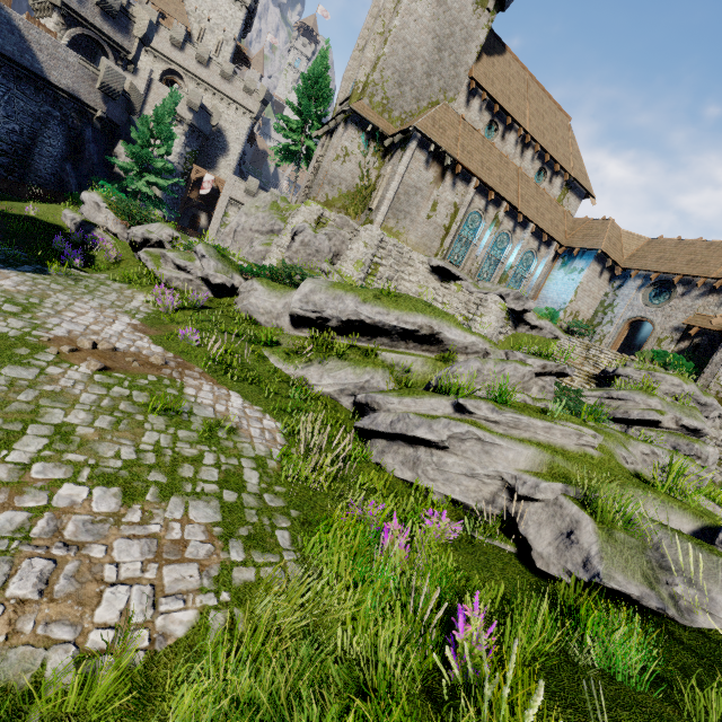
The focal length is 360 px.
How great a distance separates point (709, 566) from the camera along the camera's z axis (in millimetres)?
4742

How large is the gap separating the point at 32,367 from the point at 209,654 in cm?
558

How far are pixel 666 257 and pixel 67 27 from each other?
4697cm

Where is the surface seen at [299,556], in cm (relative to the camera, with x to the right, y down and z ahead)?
(-77, 246, 453)

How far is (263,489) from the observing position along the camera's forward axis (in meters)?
5.64

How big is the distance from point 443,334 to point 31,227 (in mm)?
20019

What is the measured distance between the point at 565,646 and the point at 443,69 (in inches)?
1150

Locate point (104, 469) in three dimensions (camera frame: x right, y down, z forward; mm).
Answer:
(-3213, 1363, 4520)

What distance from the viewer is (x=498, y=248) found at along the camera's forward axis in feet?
84.9

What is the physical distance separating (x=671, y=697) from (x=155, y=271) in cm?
1655

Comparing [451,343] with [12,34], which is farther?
[12,34]

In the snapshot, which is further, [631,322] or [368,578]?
[631,322]

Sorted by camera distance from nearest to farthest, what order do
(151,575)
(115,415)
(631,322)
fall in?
(151,575) < (115,415) < (631,322)

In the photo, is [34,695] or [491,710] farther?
[491,710]

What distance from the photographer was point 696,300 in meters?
22.1

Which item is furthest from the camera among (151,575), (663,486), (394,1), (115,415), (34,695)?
(394,1)

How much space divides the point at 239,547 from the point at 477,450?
181 inches

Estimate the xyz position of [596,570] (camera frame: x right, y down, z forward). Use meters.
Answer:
(3.14, 2.79, 4.81)

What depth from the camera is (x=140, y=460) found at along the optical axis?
495cm

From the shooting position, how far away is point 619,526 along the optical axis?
16.7 ft

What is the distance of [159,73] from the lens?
146 ft

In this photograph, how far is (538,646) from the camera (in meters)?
3.80

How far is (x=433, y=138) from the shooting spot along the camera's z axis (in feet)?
68.7
